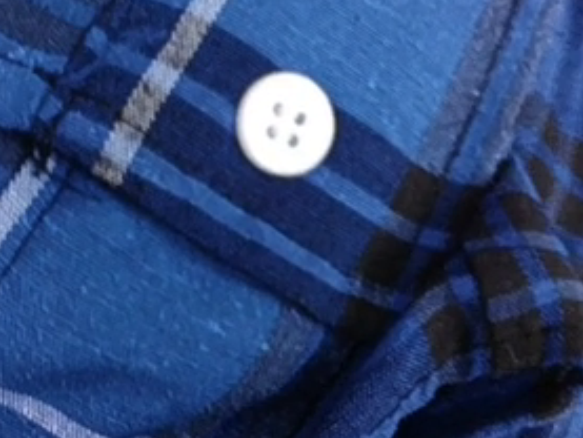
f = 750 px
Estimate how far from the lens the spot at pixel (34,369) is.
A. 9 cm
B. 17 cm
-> A. 9 cm
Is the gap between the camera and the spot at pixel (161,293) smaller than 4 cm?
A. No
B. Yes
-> A. No
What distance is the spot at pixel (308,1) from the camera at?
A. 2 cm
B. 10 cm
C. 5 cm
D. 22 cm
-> B. 10 cm
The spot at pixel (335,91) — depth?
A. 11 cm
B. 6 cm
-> A. 11 cm
